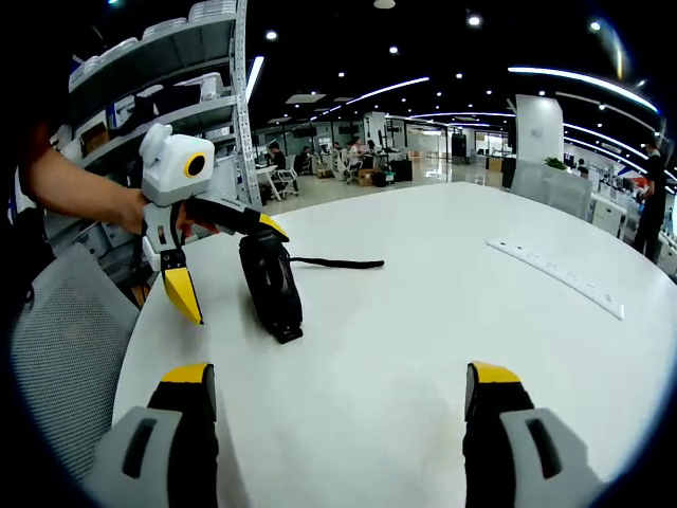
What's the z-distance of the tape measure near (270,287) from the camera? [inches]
Close to 7.5 inches.

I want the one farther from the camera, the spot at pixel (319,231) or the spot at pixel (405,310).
The farther one is the spot at pixel (319,231).

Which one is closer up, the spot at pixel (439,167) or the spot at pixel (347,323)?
Closer: the spot at pixel (347,323)

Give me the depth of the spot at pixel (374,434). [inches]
The spot at pixel (374,434) sits about 4.5 inches away.

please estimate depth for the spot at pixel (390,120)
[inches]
Its depth is about 202.5 inches.

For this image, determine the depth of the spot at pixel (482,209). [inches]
20.0 inches or so.

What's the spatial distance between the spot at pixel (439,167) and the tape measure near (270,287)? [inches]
The distance is about 226.2 inches.

